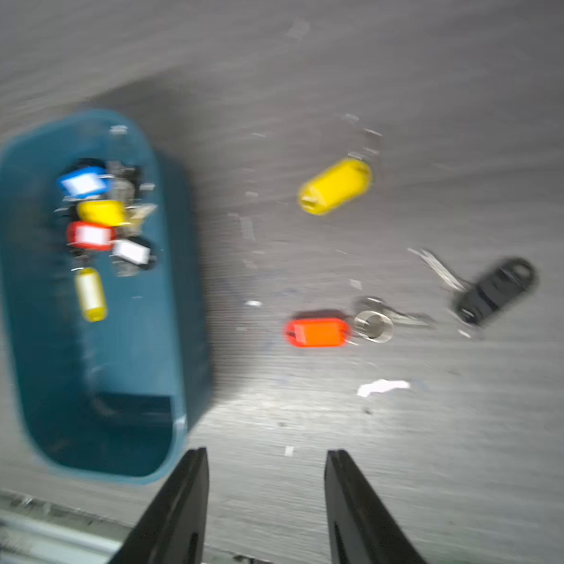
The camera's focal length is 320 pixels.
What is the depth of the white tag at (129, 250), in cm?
28.7
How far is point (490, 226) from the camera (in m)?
0.200
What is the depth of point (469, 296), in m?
0.204
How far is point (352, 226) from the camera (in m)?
0.228
